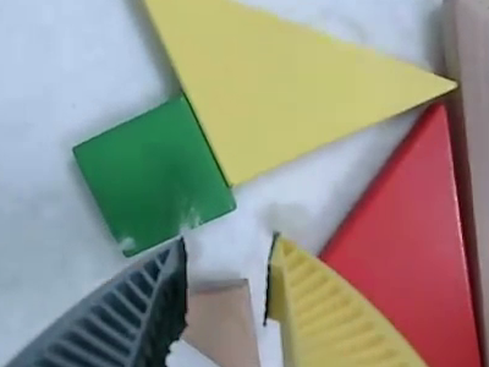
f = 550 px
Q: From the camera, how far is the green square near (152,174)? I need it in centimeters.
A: It's about 15.7 centimeters away.
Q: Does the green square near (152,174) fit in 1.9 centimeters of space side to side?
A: no
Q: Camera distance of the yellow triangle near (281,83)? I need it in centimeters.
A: The yellow triangle near (281,83) sits about 15.5 centimeters away.
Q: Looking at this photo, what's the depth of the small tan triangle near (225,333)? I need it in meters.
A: 0.166 meters or so.
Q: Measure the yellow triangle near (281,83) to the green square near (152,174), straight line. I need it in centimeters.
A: I'd say 4.5 centimeters.
